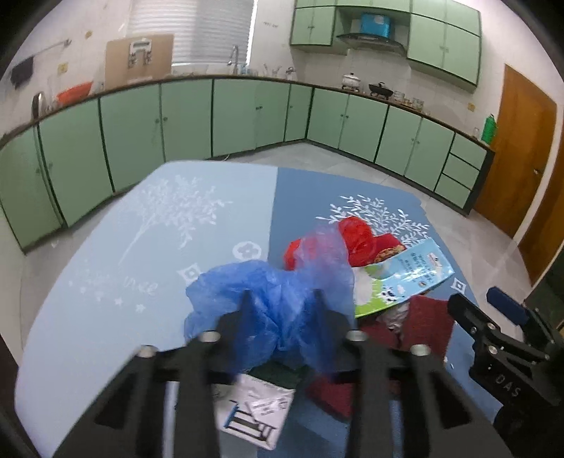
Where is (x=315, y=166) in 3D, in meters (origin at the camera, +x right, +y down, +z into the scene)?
(0.302, -0.676, 1.882)

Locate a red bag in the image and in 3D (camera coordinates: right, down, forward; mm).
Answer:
(356, 239), at (65, 0, 183)

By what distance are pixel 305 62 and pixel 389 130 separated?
1735mm

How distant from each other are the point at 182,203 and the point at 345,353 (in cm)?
30.1

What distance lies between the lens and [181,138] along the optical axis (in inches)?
53.24

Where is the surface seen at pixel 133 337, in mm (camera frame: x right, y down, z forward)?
(-128, 84, 140)

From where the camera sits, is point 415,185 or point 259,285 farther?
point 415,185

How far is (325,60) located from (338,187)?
3004mm

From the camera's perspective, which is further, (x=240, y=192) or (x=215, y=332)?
(x=240, y=192)

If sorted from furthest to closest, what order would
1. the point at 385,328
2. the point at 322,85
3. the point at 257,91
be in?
the point at 322,85
the point at 257,91
the point at 385,328

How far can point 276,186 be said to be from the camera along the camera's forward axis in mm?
366

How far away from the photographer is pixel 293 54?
2116 millimetres

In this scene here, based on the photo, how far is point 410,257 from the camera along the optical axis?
0.183 metres

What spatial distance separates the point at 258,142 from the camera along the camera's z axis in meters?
1.951

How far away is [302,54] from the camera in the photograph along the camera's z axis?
2207mm

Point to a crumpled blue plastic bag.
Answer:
(228, 282)

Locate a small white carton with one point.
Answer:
(257, 412)

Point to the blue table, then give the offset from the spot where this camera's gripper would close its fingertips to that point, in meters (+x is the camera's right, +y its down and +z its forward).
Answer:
(141, 247), offset (-0.169, -0.026, 0.091)

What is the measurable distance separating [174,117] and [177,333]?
1.572 metres

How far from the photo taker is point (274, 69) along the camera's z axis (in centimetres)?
207.1

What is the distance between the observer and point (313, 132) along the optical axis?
238.4cm
